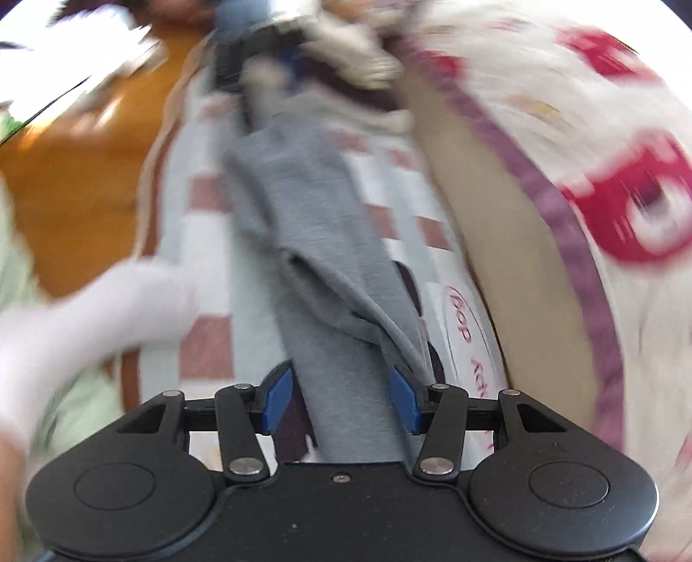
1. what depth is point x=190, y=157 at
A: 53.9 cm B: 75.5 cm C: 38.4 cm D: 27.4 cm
C
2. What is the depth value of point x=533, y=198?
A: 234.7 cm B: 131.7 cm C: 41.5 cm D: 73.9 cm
C
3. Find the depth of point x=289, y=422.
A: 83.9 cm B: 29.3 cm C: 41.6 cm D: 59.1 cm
B
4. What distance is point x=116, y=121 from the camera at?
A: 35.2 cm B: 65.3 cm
A
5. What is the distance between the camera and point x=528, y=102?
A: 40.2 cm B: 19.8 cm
A
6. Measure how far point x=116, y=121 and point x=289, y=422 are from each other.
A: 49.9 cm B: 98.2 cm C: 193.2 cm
A
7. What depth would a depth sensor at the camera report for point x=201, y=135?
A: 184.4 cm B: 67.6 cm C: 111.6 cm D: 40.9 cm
D
